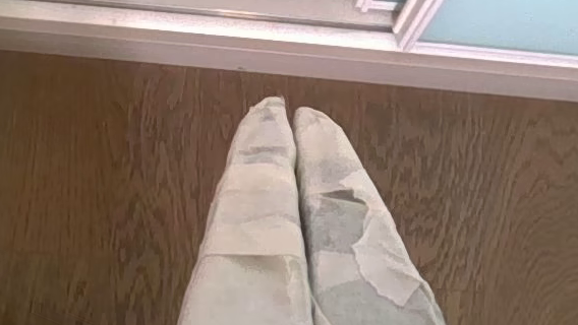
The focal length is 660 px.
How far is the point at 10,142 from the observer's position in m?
0.68

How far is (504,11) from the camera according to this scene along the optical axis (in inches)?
23.23

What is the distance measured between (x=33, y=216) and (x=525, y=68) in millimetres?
529

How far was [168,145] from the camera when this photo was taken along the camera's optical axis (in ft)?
2.27

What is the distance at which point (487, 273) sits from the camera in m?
0.70

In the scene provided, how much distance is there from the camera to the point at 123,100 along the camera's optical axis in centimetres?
69.9

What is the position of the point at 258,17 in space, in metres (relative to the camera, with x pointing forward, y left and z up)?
(0.666, 0.032, 0.147)

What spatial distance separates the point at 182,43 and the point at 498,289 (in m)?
0.41

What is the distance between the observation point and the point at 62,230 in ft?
2.16

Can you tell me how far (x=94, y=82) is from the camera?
0.70m

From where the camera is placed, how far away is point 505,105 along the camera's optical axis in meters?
0.74

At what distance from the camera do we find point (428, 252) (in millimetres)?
695

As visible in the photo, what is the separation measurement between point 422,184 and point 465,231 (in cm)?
6.5

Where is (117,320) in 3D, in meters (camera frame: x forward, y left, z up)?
(0.645, 0.173, -0.159)

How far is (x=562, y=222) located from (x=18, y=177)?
1.890 feet

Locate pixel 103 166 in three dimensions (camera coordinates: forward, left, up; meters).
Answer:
(0.680, 0.198, -0.004)

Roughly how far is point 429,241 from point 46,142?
417mm

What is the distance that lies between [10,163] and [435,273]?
458mm
